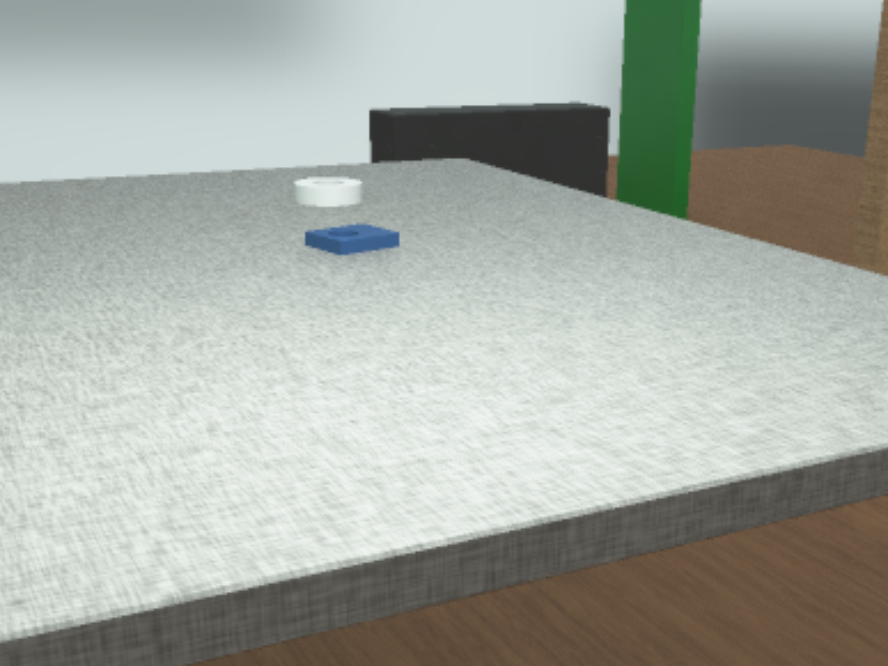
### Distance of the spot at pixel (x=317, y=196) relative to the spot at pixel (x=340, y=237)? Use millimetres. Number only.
229

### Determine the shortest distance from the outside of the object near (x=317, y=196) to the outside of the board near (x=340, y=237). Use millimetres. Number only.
164

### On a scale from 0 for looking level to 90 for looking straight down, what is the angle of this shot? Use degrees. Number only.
16

